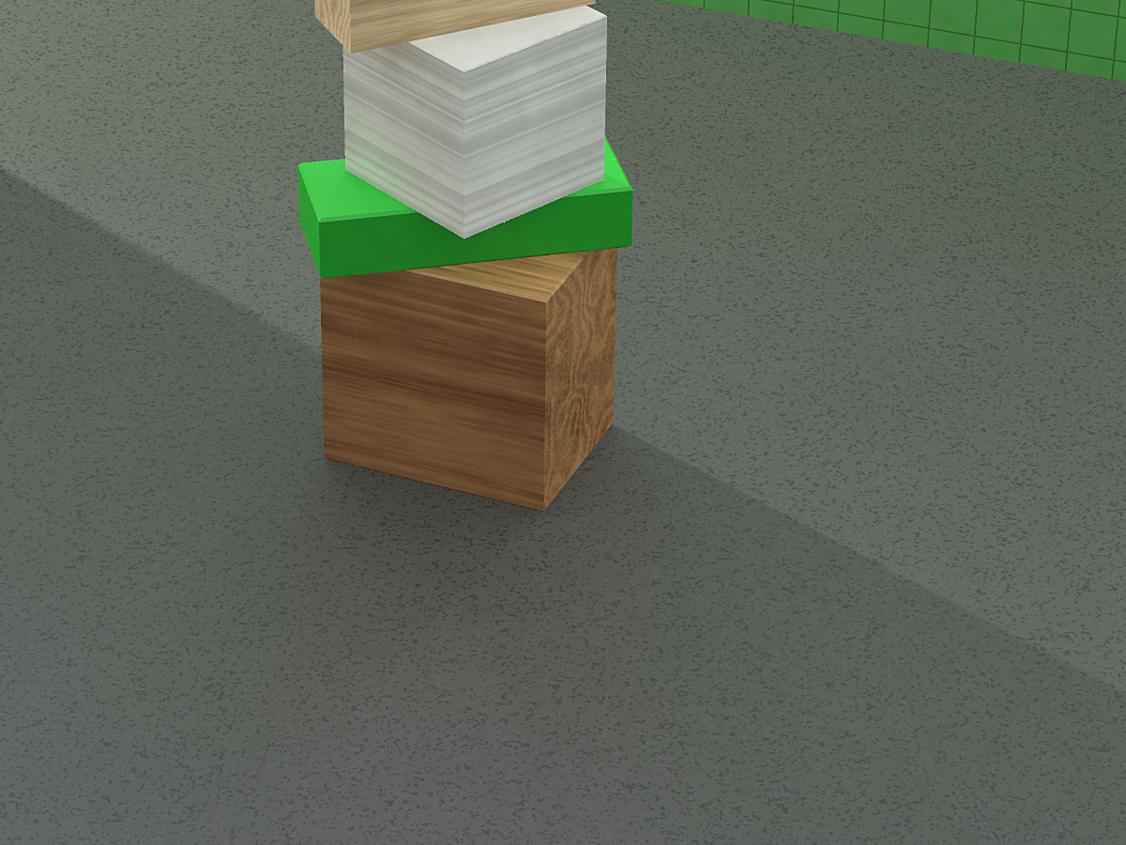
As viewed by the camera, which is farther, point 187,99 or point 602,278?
point 187,99

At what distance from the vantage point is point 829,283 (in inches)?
57.81

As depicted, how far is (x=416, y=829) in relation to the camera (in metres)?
1.19

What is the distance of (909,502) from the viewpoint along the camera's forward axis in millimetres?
1342

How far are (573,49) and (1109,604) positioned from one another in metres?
0.25

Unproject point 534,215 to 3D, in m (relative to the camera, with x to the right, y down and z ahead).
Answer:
(-0.010, -0.069, 1.303)

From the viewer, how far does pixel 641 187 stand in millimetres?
1529

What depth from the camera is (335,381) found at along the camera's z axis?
134.1 cm

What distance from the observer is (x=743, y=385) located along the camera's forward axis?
55.34 inches

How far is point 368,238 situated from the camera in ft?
4.24

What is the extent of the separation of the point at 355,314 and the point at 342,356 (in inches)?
0.73

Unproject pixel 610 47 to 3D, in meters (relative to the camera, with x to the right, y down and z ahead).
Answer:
(0.020, -0.156, 1.631)

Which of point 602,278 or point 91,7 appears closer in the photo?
point 602,278

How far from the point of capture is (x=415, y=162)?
50.43 inches

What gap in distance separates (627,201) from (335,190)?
98mm

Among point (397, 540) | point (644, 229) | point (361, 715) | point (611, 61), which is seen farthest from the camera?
point (611, 61)

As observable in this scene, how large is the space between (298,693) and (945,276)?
35.3 centimetres
